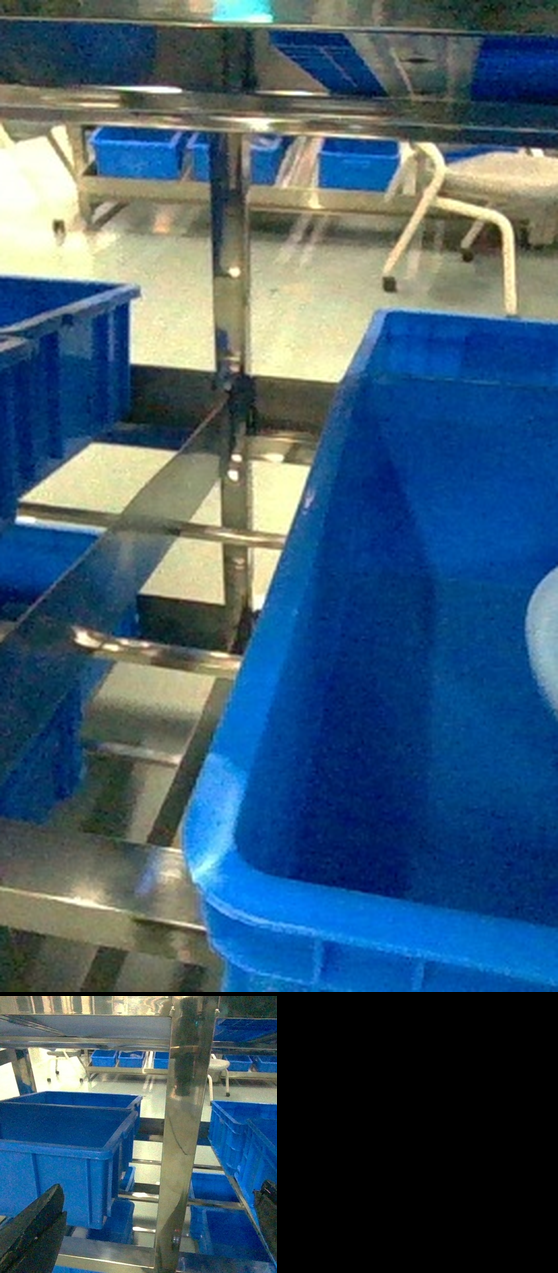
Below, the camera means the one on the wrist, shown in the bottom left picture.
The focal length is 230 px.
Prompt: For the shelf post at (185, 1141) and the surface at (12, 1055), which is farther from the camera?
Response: the surface at (12, 1055)

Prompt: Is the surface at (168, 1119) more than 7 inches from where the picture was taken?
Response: yes

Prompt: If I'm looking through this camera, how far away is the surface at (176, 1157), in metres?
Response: 0.271 metres

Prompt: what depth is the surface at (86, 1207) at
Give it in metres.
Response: 0.432 metres

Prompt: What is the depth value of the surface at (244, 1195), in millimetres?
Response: 592 millimetres

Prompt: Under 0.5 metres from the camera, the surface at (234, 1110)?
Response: no

